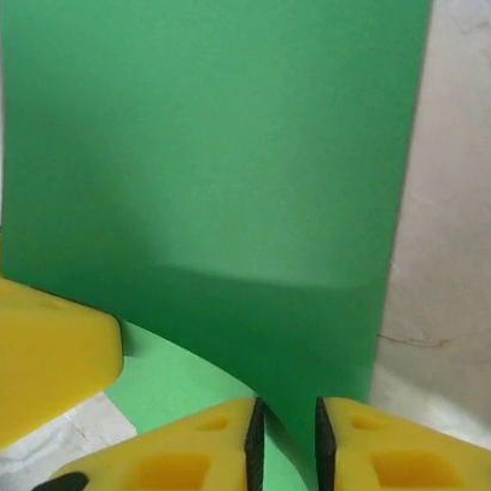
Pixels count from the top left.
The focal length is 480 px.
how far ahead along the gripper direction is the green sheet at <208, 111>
5.0 centimetres

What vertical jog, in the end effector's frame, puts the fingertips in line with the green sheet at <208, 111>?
5.0 centimetres up

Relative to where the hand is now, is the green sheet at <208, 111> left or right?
Left

